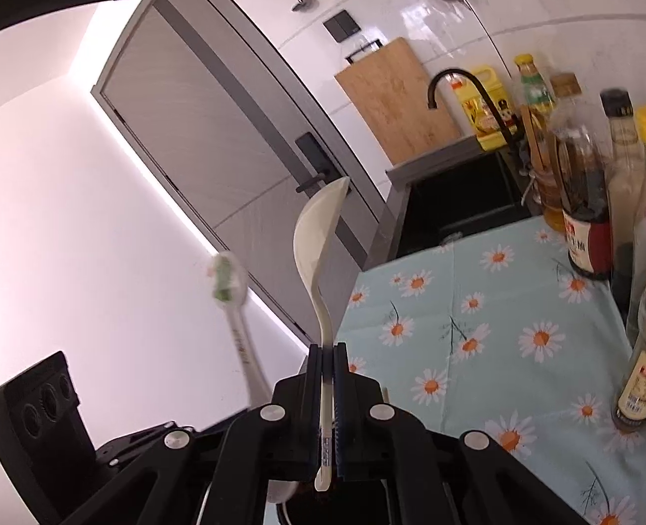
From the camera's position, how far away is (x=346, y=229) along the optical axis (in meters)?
1.251

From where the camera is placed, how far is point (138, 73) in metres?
1.011

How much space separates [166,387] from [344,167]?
123.6 cm

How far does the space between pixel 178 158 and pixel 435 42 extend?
46.51 inches

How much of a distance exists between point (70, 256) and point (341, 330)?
1.248 meters

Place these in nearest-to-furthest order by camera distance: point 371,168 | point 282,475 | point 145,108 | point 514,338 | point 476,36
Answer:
1. point 282,475
2. point 514,338
3. point 476,36
4. point 371,168
5. point 145,108

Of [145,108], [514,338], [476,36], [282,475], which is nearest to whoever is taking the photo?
[282,475]

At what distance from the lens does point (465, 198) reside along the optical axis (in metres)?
0.870

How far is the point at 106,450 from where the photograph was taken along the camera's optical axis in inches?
5.59

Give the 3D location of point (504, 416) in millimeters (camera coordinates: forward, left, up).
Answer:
(254, -196, -163)

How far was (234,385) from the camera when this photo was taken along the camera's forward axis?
4.884 feet

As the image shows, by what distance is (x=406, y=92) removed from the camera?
79.5cm

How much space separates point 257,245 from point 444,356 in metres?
1.222

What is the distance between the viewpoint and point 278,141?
109.0cm

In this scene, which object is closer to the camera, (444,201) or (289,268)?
(444,201)

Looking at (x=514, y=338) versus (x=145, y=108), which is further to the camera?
(x=145, y=108)

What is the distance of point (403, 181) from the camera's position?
3.177ft

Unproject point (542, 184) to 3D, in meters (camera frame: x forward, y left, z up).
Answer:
(0.367, -0.334, 0.124)

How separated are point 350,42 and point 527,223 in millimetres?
730

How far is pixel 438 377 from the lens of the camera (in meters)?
0.353

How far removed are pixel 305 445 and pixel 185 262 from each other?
1.560 m

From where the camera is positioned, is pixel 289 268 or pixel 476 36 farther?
pixel 289 268

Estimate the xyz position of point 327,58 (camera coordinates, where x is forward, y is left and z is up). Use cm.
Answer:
(81.4, -1.4, 64.7)
